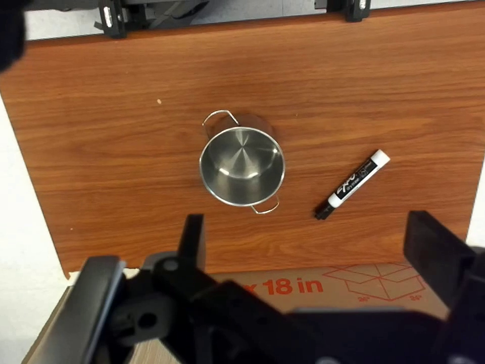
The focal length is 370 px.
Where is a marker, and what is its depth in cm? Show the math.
Location: (352, 184)
Opposite edges: (315, 217), (385, 153)
Size in pixels = sqrt((385 - 315)^2 + (217 - 153)^2) = 95 px
Actual size: about 12.5 cm
Depth = focal length * actual size / size in pixels = 370 * 12.5 / 95 = 48.7 cm
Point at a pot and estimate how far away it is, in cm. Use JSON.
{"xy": [242, 167], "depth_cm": 47.7}
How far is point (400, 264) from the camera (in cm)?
55.4
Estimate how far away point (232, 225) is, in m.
0.523
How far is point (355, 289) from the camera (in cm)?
53.0
